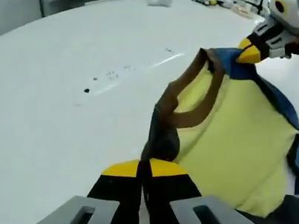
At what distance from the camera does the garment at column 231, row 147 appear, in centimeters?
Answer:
19.1 centimeters
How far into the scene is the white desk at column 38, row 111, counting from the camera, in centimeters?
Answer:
21.9 centimeters
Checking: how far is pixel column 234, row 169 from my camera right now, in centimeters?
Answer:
17.1 centimeters
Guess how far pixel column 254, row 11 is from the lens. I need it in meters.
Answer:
1.397 meters
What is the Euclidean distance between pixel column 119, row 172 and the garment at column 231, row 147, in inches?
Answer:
6.4 inches
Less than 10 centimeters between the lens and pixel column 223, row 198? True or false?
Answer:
false
